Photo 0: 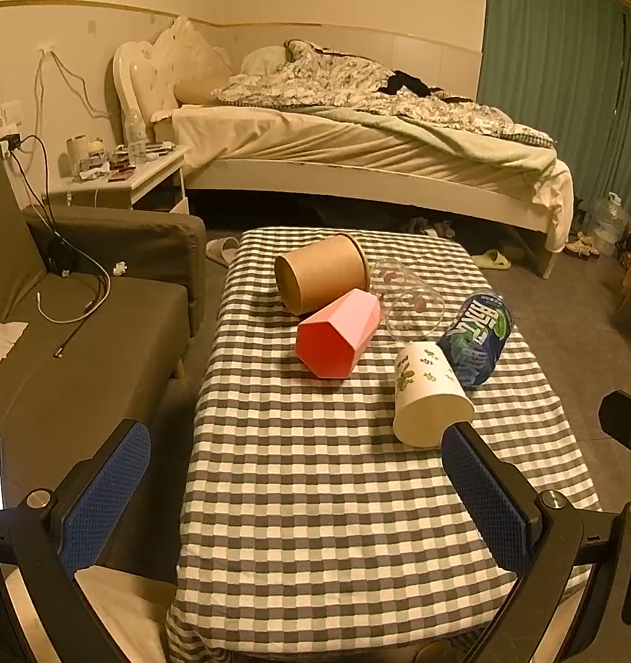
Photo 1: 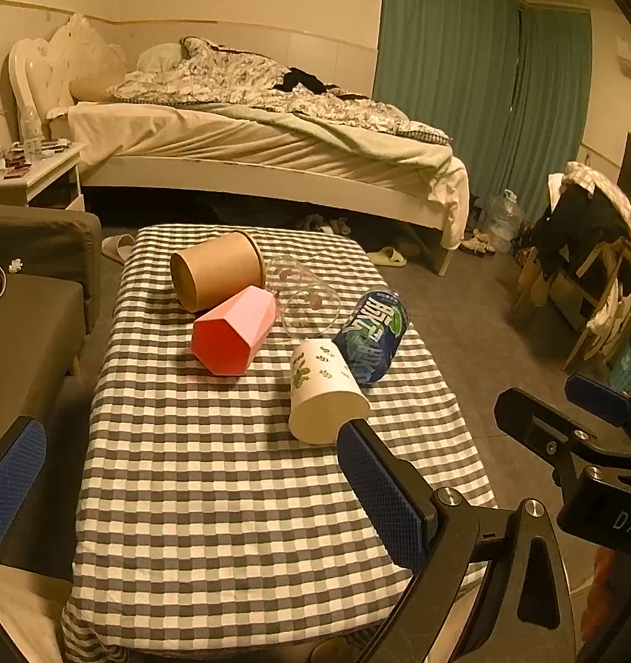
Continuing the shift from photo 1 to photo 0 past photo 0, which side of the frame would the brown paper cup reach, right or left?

right

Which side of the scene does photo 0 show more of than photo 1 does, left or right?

left

